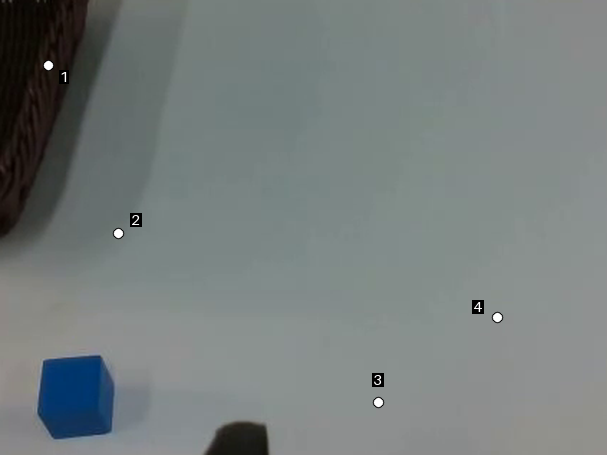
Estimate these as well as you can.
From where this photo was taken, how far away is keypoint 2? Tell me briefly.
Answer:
Around 52.1 centimeters.
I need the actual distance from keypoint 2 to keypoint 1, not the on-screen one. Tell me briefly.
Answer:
I'd say 11.3 centimeters.
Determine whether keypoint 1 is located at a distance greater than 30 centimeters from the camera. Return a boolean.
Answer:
true
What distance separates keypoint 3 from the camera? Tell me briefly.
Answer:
Its depth is about 43.8 centimeters.
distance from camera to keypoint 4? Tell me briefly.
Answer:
Roughly 46.8 centimeters from the viewpoint.
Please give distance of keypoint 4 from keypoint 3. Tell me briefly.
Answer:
Somewhere around 8.3 centimeters.
